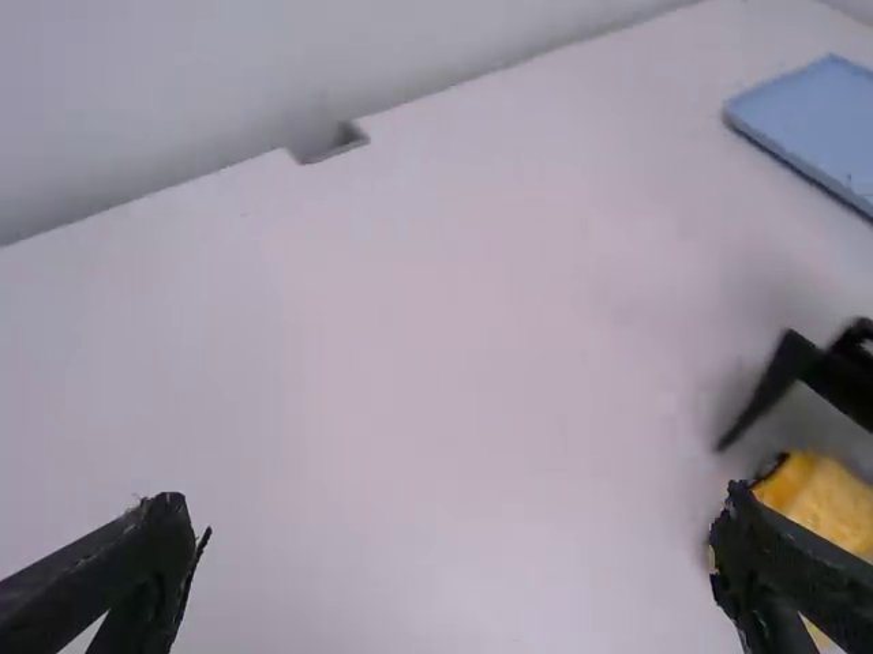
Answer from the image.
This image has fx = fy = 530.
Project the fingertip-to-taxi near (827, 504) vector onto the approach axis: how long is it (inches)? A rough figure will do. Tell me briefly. Roughly 5 in ahead of the tips.
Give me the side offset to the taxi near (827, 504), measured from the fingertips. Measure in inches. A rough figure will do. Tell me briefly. Something like 7 in to the right.
